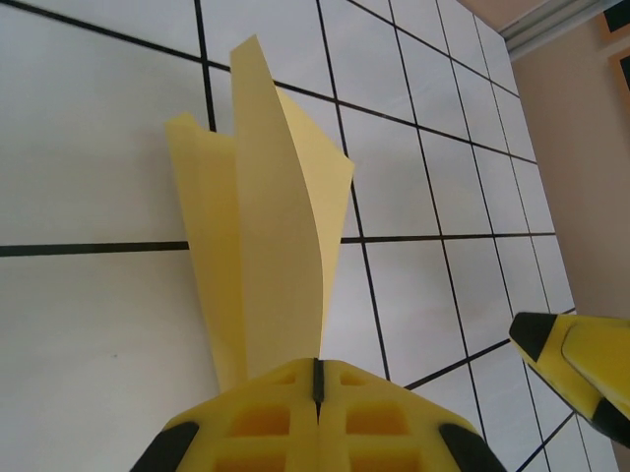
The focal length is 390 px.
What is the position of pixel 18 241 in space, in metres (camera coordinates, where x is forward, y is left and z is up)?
(0.136, 0.104, -0.001)

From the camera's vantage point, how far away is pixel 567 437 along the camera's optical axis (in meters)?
0.399

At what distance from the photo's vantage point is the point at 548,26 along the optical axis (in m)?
0.577

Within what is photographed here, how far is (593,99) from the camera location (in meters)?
0.548

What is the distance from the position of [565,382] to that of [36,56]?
292 millimetres

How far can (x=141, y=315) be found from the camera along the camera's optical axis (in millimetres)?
158

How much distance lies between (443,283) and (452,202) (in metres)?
0.083

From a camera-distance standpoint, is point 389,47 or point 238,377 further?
point 389,47

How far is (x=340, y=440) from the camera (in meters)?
0.060

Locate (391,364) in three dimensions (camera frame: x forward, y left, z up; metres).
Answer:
(0.249, -0.050, -0.081)

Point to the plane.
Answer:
(271, 226)

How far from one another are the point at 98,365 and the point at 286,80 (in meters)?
0.190

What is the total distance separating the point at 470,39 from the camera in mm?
479

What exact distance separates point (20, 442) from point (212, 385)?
68 millimetres

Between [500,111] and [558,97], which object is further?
[558,97]

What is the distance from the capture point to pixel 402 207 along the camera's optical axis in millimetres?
297

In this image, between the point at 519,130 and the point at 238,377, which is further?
the point at 519,130

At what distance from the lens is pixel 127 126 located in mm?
172
